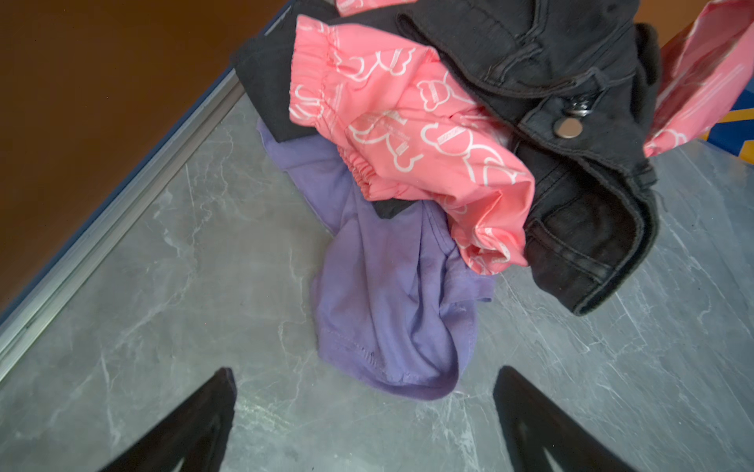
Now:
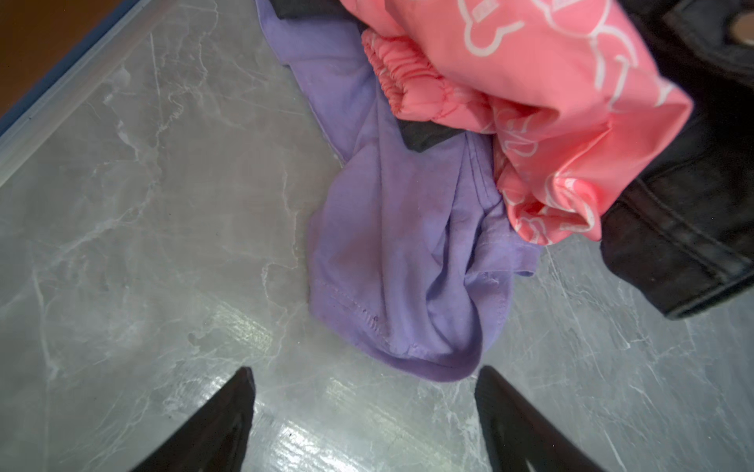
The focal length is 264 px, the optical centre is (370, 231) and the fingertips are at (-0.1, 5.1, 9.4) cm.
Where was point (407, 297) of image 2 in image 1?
[394, 332]
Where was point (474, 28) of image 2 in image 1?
[398, 158]
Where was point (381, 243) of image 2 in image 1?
[368, 292]
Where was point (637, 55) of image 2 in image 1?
[500, 155]
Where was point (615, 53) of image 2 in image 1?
[485, 157]
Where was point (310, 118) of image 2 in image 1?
[305, 206]
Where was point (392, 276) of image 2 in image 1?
[379, 317]
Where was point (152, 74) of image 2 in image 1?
[188, 192]
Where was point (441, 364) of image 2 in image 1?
[431, 386]
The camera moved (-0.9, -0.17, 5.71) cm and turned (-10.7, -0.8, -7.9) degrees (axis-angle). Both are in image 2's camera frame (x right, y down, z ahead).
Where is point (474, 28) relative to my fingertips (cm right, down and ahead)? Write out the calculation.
Match in image 1: (398, 158)
Lens distortion: small
Without the rotation = (398, 158) rotated by (10.7, 0.8, 7.9) degrees = (418, 107)
Disparity in y = 107 − 28 = 79 px
Pixels from centre = 107 − 231 = -124 px
Depth = (focal length × move down − pixels from centre × move ahead) / disparity = (264 × (-0.17) − (-124) × 5.71) / 79 = (-44.88 − (-708.04)) / 79 = 663.16 / 79 = 8.4 cm
Right of the camera ≈ 3.3 cm
Down from the camera ≈ -6.1 cm
From the fingertips = (right, down, depth) − fingertips = (3.3, -6.1, 8.4) − (-0.1, 5.1, 9.4) = (3.4, -11.2, -1.0) cm
Between the fingers? no
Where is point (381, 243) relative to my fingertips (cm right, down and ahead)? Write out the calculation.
Match in image 1: (368, 292)
Lens distortion: small
Without the rotation = (368, 292) rotated by (10.7, 0.8, 7.9) degrees = (367, 241)
Disparity in x = 367 − 381 = -14 px
Pixels from centre = 367 − 370 = -3 px
Depth = (focal length × move right − pixels from centre × move ahead) / disparity = (264 × (-0.9) − (-3) × 5.71) / (-14) = (-237.6 − (-17.13)) / (-14) = -220.47 / (-14) = 15.7 cm
Right of the camera = (x − centre x) × depth / focal length = (381 − 370) × 15.7 / 264 = 0.7 cm
Down from the camera = (y − centre y) × depth / focal length = (243 − 231) × 15.7 / 264 = 0.7 cm
From the fingertips = (right, down, depth) − fingertips = (0.7, 0.7, 15.7) − (-0.1, 5.1, 9.4) = (0.8, -4.4, 6.3) cm
Between the fingers? no
